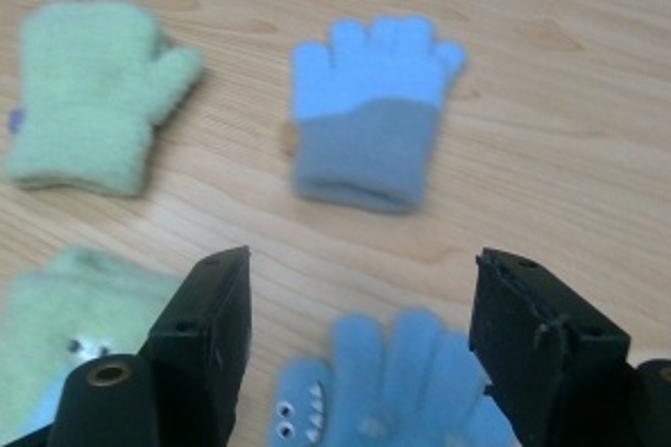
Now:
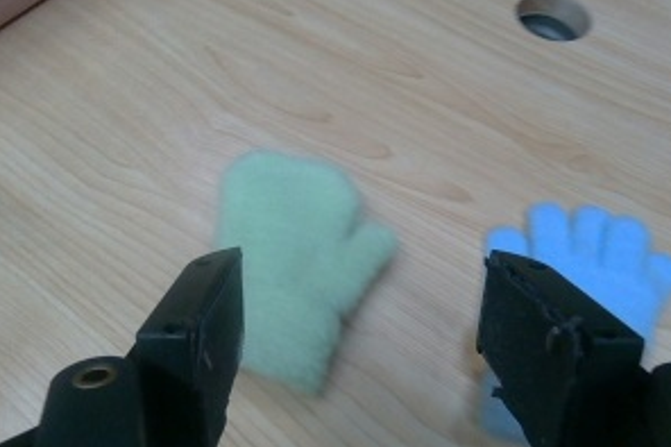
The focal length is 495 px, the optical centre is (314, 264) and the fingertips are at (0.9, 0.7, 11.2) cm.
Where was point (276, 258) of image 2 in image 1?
[80, 82]
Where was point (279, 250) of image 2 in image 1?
[83, 75]
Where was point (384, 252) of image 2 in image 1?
[191, 70]
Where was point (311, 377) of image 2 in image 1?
[126, 172]
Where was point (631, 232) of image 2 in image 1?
[418, 27]
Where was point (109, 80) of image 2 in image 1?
out of view
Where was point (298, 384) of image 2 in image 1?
[111, 177]
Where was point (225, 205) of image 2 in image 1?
[25, 48]
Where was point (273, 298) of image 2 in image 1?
[79, 113]
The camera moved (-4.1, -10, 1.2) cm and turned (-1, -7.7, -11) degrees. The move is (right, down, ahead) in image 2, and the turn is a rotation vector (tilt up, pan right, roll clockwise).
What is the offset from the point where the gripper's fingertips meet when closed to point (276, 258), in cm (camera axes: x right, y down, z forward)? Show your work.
Match in image 1: (80, 82)
Lens distortion: small
Corrected for the turn = (80, 82) rotated by (1, 7.7, 11) degrees = (193, 47)
Disparity in y = 47 - 258 = -211 px
Pixels from centre = 47 - 264 = -217 px
Depth = (focal length * move down - pixels from centre * move ahead) / disparity = (495 * (-10) - (-217) * 1.2) / (-211) = (-4950 - (-260.4)) / (-211) = -4689.6 / (-211) = 22.2 cm
Right of the camera = (x - centre x) * depth / focal length = (276 - 314) * 22.2 / 495 = -1.7 cm
Down from the camera = (y - centre y) * depth / focal length = (258 - 264) * 22.2 / 495 = -0.3 cm
From the fingertips = (right, down, depth) - fingertips = (-1.7, -0.3, 22.2) - (0.9, 0.7, 11.2) = (-2.6, -1.0, 11.0) cm
Would closing now pinch that exact spot? no
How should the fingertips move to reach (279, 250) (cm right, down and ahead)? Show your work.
Match in image 1: (83, 75)
Lens distortion: small
Corrected for the turn = (83, 75) rotated by (1, 7.7, 11) degrees = (197, 41)
Disparity in y = 41 - 250 = -209 px
Pixels from centre = 41 - 264 = -223 px
Depth = (focal length * move down - pixels from centre * move ahead) / disparity = (495 * (-10) - (-223) * 1.2) / (-209) = (-4950 - (-267.6)) / (-209) = -4682.4 / (-209) = 22.4 cm
Right of the camera = (x - centre x) * depth / focal length = (279 - 314) * 22.4 / 495 = -1.6 cm
Down from the camera = (y - centre y) * depth / focal length = (250 - 264) * 22.4 / 495 = -0.6 cm
From the fingertips = (right, down, depth) - fingertips = (-1.6, -0.6, 22.4) - (0.9, 0.7, 11.2) = (-2.5, -1.3, 11.2) cm
Would closing now pinch that exact spot? no
